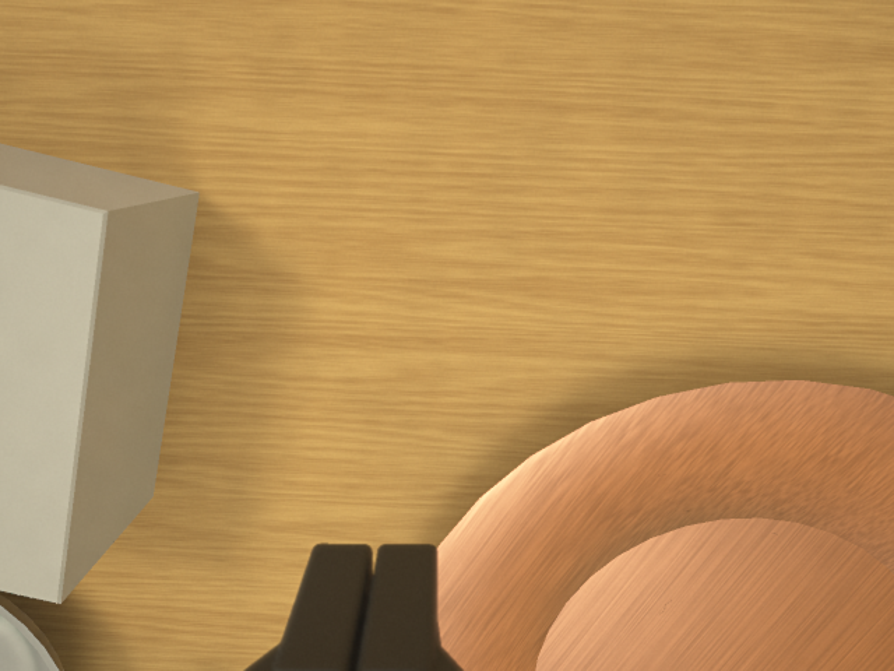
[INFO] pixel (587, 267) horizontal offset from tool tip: 6 cm right
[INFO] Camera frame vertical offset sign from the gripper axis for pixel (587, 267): up
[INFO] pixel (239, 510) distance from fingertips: 18 cm
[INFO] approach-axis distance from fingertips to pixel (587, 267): 15 cm
